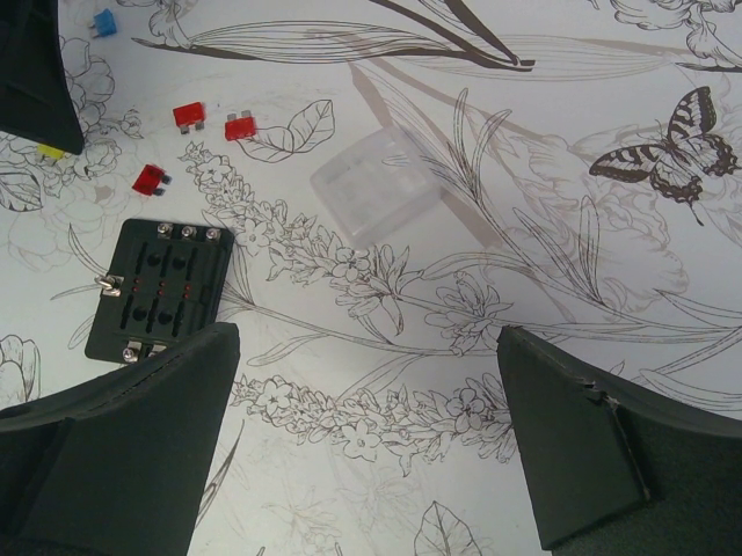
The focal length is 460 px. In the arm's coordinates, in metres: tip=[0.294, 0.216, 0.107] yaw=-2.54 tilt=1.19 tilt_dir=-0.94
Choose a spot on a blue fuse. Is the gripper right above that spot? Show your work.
Blue fuse: pixel (104, 26)
Spot straight below the gripper: (379, 370)
Offset right in the picture ≈ -0.194 m
Offset up in the picture ≈ 0.242 m
Picture right, in the arm's axes = (cos(yaw), sin(yaw)) = (cos(-2.54), sin(-2.54)) = (-0.824, -0.566)
Picture up, in the arm's axes = (-sin(yaw), cos(yaw)) = (0.566, -0.824)
Move = offset right × picture right + offset up × picture up = -0.194 × (-0.824, -0.566) + 0.242 × (0.566, -0.824) = (0.297, -0.090) m
Goal = tip + move = (0.294, 0.216) + (0.297, -0.090) = (0.591, 0.126) m
Length of the move = √(0.297² + (-0.090)²) = 0.310 m
Lined up (within 0.02 m)? 0.310 ≥ 0.02, so no
